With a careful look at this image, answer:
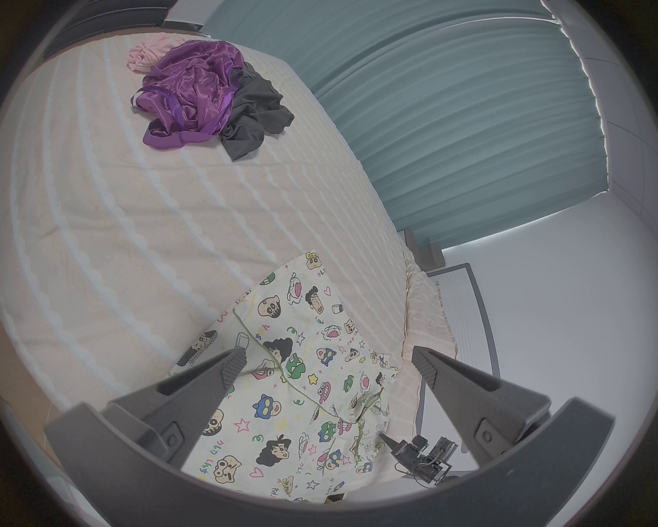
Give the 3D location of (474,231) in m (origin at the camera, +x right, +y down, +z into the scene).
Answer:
(1.389, -0.302, 1.360)

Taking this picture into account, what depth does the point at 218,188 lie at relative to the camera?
26.9 cm

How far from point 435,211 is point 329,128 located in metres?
1.124

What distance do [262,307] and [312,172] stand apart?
452 mm

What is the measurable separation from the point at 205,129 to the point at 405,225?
1.656 meters

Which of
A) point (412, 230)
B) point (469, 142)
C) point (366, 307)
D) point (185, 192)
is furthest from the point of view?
point (412, 230)

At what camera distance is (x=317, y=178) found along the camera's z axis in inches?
21.53

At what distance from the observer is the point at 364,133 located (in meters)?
1.139

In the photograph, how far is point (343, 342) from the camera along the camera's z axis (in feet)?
1.350

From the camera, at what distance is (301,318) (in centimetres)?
33.6

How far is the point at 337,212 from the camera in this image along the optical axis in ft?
1.911

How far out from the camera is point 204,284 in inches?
8.59

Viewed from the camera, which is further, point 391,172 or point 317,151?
point 391,172

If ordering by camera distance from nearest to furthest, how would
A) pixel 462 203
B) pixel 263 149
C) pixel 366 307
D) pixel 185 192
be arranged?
1. pixel 185 192
2. pixel 263 149
3. pixel 366 307
4. pixel 462 203

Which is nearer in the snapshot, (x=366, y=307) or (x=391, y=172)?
(x=366, y=307)

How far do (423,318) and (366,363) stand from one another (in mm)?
552

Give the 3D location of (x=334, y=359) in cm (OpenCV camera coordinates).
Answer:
(1.6, 21.8, 37.3)

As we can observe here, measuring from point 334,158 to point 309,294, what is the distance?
0.654 m

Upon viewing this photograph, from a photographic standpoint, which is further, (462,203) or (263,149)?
(462,203)

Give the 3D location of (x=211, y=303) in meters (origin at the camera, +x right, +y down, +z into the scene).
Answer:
(-0.163, 0.056, 0.218)

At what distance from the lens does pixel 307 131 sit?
1.978ft

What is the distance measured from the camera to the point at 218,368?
0.217ft

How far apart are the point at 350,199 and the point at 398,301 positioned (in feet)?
1.746
